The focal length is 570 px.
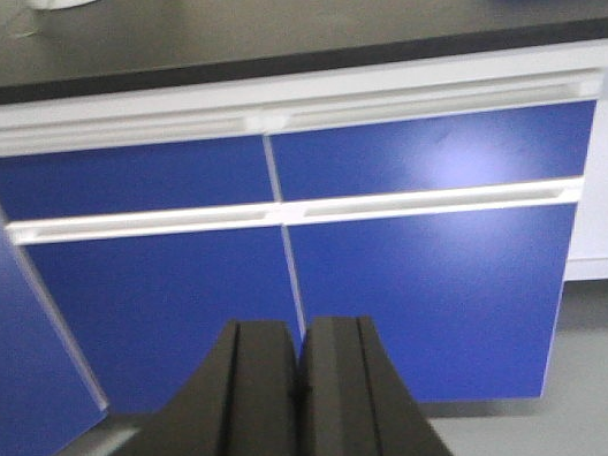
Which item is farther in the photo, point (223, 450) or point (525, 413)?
point (525, 413)

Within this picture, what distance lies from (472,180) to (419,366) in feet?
1.204

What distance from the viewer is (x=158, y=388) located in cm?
98.5

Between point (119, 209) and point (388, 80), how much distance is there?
389mm

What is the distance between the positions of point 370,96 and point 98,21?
1.278ft

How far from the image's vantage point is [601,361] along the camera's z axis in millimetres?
1125

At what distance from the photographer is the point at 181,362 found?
3.092 feet

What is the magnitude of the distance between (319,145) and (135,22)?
0.963 ft

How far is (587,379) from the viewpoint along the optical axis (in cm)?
110.0

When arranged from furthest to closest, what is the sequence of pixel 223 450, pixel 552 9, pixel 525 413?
pixel 525 413 > pixel 552 9 > pixel 223 450

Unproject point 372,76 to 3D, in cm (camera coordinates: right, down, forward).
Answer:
(7.5, -16.6, 61.9)

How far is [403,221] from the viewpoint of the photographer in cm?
75.9

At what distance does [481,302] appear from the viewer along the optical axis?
84.9 centimetres

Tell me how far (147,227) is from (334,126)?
0.294 metres

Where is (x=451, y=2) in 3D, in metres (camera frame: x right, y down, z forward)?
(0.169, -0.258, 0.649)

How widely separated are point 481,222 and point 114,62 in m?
0.499

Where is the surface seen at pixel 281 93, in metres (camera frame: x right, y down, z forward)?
(-0.025, -0.152, 0.641)

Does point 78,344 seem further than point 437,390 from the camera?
No

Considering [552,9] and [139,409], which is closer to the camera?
[552,9]

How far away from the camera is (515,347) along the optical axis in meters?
0.910

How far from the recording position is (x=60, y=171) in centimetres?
71.6

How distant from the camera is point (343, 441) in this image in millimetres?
81

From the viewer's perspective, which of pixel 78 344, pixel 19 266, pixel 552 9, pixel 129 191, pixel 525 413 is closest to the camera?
pixel 552 9
